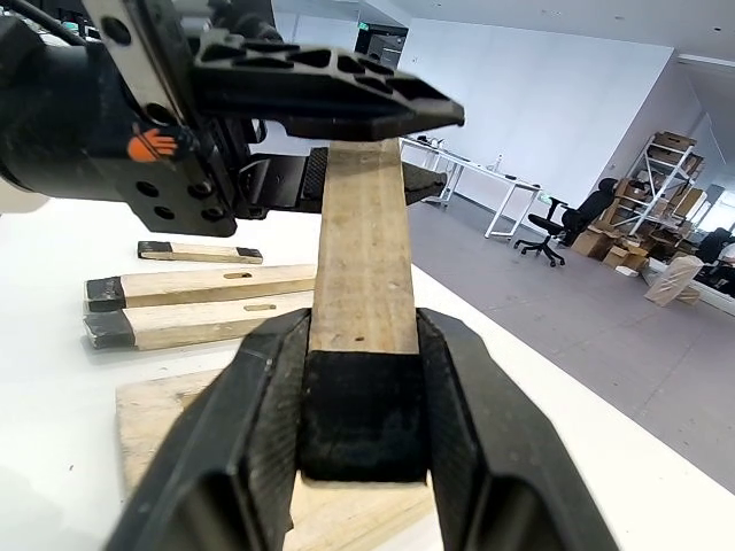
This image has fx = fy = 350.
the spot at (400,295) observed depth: 9.8 cm.
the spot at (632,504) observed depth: 28.6 cm.
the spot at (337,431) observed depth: 7.5 cm.
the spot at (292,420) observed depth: 7.0 cm.
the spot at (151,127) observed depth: 10.7 cm.
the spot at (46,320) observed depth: 26.0 cm.
